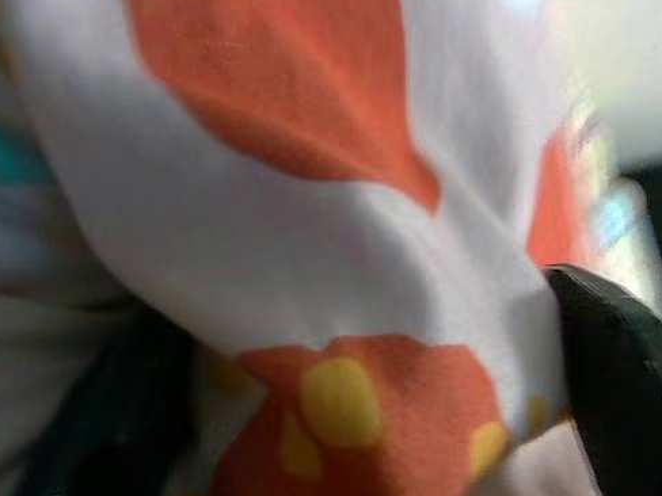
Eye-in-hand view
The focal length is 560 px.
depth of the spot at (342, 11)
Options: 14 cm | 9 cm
9 cm
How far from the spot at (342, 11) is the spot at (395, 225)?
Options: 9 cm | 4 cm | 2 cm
4 cm
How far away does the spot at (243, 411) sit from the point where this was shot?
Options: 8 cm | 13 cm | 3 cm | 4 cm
8 cm
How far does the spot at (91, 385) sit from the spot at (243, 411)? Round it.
2 cm.
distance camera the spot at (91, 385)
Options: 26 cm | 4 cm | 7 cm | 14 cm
7 cm
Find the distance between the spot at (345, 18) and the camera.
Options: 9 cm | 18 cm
9 cm
